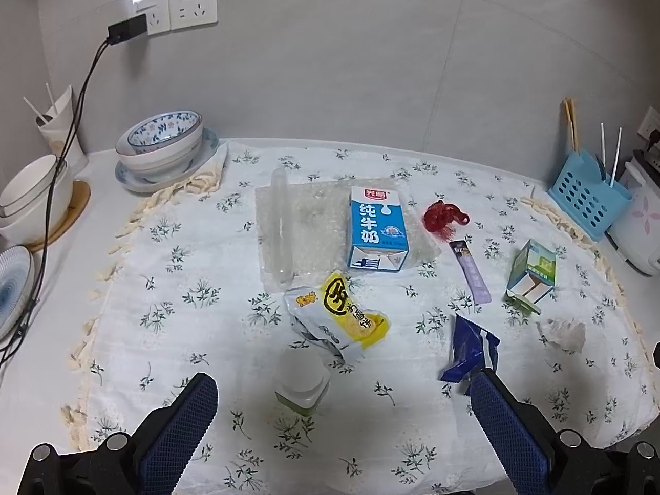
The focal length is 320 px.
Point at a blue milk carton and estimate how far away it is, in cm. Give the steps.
Location: (376, 228)
Opposite edges: (350, 228), (406, 230)
Size in pixels = sqrt((406 - 350)**2 + (230 - 228)**2) = 56 px
Real size ~ 6.6 cm
Distance = focal length * real size / size in pixels = 320 * 6.6 / 56 = 37.7 cm
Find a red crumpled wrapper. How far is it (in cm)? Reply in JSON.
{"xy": [443, 217], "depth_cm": 43.3}
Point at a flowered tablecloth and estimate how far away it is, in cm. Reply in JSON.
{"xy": [182, 312], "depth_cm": 32.2}
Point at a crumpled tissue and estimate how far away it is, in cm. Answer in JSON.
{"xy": [563, 333], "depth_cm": 34.3}
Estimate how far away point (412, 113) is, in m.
0.50
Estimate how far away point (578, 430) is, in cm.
28.2
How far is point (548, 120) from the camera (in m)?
0.47
